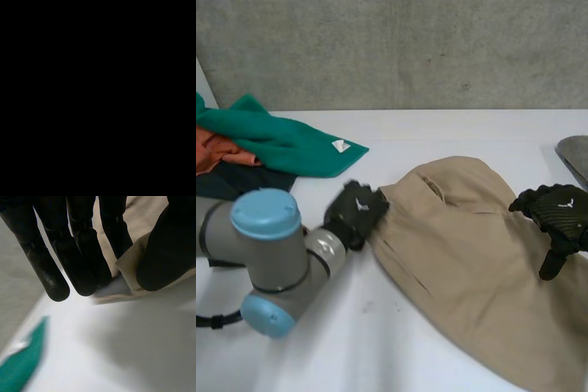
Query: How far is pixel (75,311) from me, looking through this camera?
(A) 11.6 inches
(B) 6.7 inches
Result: A
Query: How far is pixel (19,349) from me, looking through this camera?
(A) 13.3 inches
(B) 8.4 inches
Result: A
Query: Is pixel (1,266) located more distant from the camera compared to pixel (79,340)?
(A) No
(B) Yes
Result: B
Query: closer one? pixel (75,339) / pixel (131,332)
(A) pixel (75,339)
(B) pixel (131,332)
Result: B
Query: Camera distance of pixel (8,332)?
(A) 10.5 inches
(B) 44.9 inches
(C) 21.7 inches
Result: C
